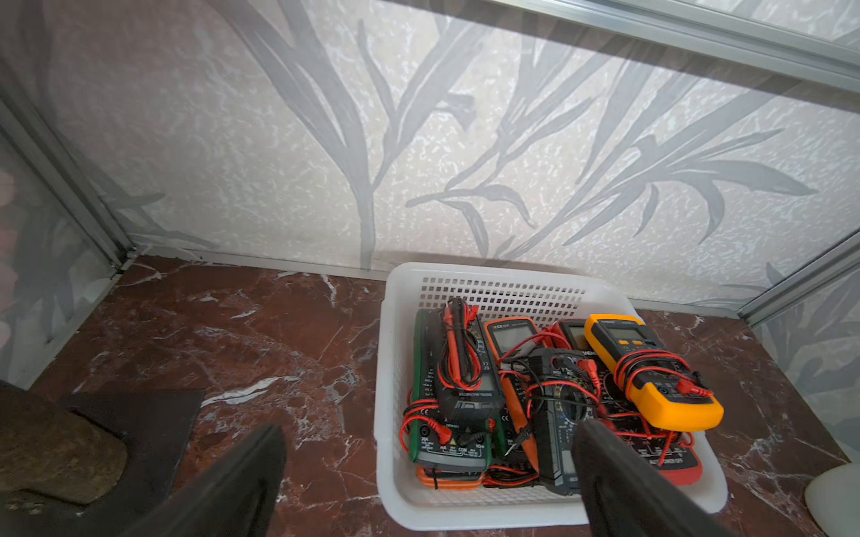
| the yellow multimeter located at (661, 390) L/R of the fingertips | Right. |
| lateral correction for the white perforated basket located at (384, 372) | Left. |
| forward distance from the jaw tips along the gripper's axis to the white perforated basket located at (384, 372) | 6.6 in. |
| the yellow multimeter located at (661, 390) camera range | 11.3 in. |
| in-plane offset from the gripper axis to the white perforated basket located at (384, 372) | Left by 1.8 in; down by 5.6 in. |
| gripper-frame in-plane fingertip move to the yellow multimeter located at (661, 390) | Right by 8.8 in; down by 5.5 in. |
